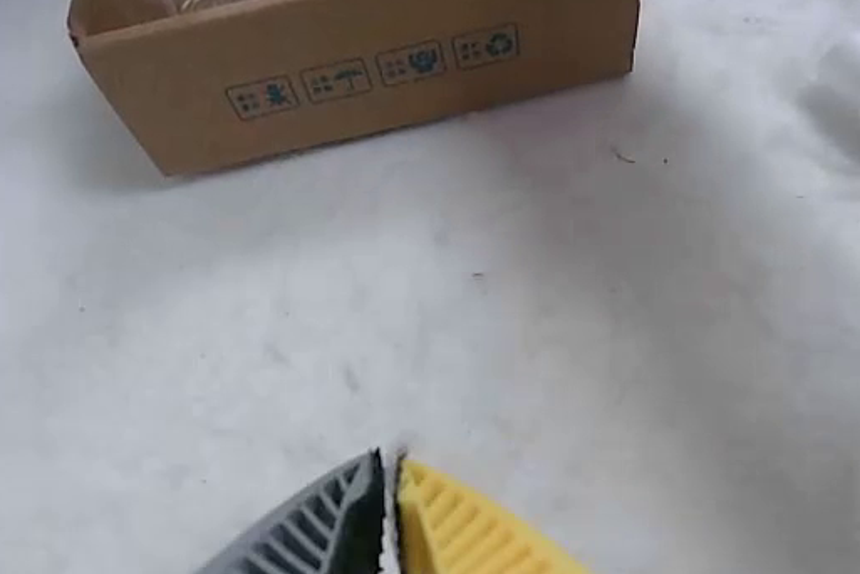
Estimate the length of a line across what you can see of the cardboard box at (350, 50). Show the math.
Real size ≈ 17.5 cm
Edges: (90, 73), (636, 26)
Size in the image = sqrt((636 - 90)^2 + (73 - 26)^2) = 548 px
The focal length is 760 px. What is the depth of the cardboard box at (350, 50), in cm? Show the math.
Distance = focal length * real size / size in the image = 760 * 17.5 / 548 = 24.3 cm
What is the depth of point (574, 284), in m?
0.222
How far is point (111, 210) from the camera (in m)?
0.288
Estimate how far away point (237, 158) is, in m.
0.275
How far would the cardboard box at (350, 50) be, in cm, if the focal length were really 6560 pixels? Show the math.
Distance = focal length * real size / size in the image = 6560 * 17.5 / 548 = 209.5 cm
